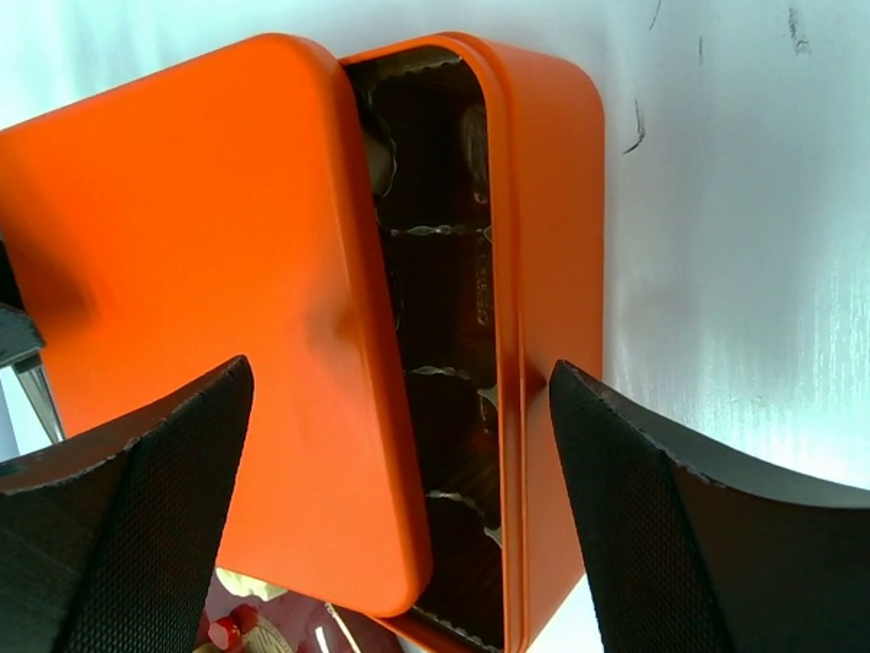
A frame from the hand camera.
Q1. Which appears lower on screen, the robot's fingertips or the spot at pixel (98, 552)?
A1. The spot at pixel (98, 552)

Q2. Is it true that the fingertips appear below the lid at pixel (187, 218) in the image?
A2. Yes

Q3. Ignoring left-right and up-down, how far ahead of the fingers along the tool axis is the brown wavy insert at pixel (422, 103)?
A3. 7.0cm

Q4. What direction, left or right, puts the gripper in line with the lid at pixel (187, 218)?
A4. Left

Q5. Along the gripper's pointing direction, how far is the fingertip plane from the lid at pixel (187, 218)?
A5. 5.1cm

